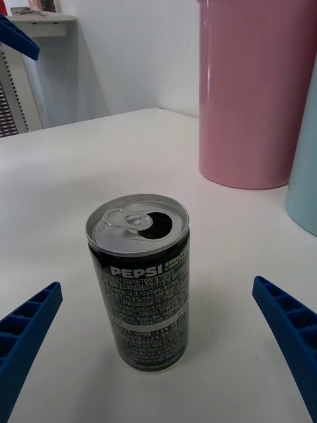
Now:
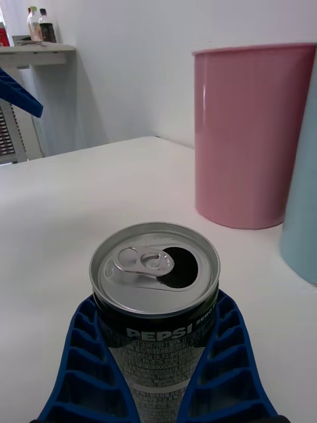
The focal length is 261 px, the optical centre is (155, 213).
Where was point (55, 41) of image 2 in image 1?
[54, 11]
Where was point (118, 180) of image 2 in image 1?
[121, 148]
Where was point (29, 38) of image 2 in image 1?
[28, 9]
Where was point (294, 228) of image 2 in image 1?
[301, 182]
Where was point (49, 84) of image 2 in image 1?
[50, 60]
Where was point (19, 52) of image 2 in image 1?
[17, 22]
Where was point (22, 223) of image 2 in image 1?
[25, 187]
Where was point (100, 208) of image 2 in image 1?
[102, 173]
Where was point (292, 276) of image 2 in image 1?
[298, 232]
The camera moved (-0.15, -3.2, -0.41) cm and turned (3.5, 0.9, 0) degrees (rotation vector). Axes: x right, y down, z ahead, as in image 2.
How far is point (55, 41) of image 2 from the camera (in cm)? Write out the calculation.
In image 1: (54, 11)
Lens distortion: too large to triangulate
Depth by eye ≈ 137.8 cm
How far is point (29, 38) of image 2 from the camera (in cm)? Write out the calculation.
In image 1: (28, 9)
Lens distortion: too large to triangulate
Depth by eye ≈ 162.8 cm
